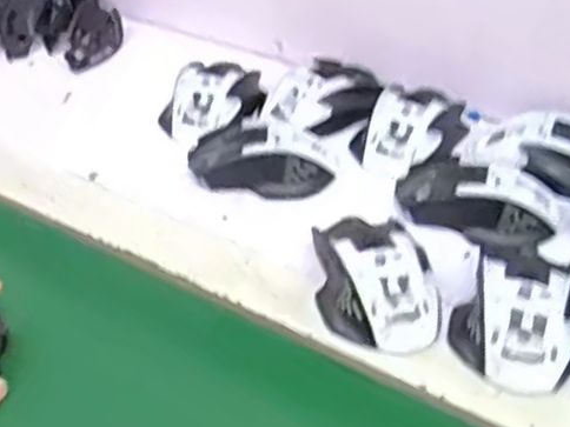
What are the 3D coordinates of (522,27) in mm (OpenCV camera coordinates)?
(193, -151, 682)

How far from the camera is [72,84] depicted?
761 millimetres

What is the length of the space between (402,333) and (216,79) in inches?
11.91

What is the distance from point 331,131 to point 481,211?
6.33 inches

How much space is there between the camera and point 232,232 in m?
0.589

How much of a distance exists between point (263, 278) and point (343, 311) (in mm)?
67

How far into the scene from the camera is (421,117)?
64.6cm

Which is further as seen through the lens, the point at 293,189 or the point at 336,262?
the point at 293,189

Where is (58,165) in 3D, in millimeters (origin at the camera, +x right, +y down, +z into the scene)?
(-183, -39, 654)

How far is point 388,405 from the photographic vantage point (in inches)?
27.98

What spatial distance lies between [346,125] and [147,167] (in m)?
0.168

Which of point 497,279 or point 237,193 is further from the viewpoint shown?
point 237,193

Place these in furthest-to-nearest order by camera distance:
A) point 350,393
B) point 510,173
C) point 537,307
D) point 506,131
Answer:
point 350,393 > point 506,131 > point 510,173 > point 537,307

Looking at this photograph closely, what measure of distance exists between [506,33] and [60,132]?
382mm

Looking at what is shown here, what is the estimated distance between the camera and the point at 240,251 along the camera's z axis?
57.2 centimetres

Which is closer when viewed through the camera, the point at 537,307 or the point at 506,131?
the point at 537,307

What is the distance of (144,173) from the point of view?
2.127 ft

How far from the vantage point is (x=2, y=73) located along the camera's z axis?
0.782 meters

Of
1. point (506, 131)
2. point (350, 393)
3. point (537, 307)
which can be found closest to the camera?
point (537, 307)

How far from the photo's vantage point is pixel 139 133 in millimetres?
687

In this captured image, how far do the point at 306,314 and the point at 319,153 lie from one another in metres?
0.166

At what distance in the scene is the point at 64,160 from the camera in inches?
25.96

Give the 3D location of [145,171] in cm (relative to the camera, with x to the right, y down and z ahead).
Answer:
(-11.1, -3.4, 65.0)
